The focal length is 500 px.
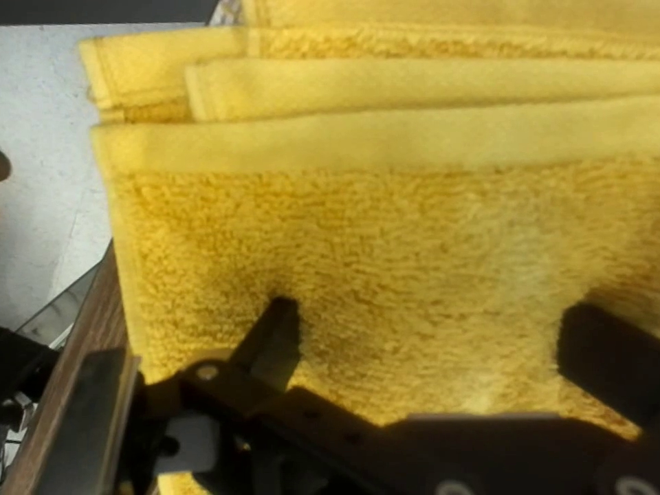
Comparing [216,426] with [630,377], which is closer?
[216,426]

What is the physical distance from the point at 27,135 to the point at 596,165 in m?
0.914

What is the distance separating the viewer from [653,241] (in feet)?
0.427

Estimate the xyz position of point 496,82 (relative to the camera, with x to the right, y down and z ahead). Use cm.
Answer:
(4.0, -4.0, 12.1)

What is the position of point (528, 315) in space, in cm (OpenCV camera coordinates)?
(5.5, 1.9, 13.8)

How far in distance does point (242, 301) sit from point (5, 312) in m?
1.048

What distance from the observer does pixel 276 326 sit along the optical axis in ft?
0.413

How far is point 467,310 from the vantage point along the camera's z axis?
5.36 inches

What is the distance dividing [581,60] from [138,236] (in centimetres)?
11.7

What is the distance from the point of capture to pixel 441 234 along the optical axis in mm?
128

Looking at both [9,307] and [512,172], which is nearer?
[512,172]

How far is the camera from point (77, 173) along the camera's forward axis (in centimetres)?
85.0

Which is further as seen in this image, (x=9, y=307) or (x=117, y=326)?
(x=9, y=307)

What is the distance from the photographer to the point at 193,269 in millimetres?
135

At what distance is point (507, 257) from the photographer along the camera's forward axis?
0.130m

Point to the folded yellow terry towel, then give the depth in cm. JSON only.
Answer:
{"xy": [382, 220], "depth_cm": 12.7}

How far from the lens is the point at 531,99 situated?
0.398 feet

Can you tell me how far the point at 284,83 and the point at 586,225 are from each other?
0.084 m
